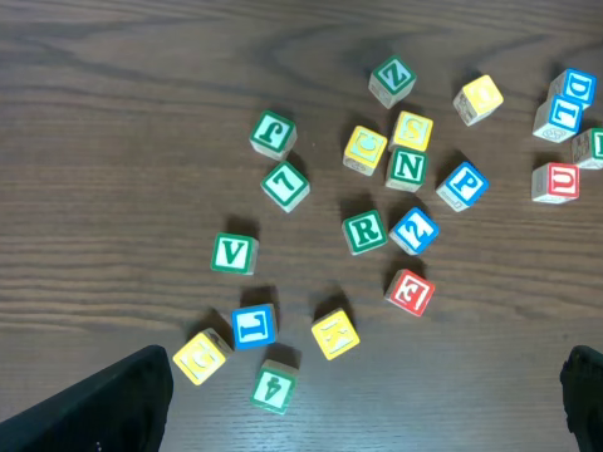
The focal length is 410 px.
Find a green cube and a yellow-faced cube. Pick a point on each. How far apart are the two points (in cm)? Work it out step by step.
Green cube: pixel (364, 231), depth ≈ 34.3 cm
Yellow-faced cube: pixel (415, 126), depth ≈ 35.9 cm
Offset in the image plane ≈ 10.3 cm
Depth offset = 35.9 − 34.3 = 1.6 cm
Straight-line distance = √(offset in the image plane² + depth offset²) = √(10.3² + 1.6²) = 10.4 cm
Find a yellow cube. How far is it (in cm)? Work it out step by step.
Pixel: (333, 332)
Edges: (325, 317), (344, 351)
Size in the image = √((344 − 325)² + (351 − 317)²) = 39 px
True size ≈ 3.1 cm
Distance = focal length × true size / size in the image = 410 × 3.1 / 39 = 32.6 cm
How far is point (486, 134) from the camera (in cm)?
39.8
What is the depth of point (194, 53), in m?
0.379
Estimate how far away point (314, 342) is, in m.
0.357
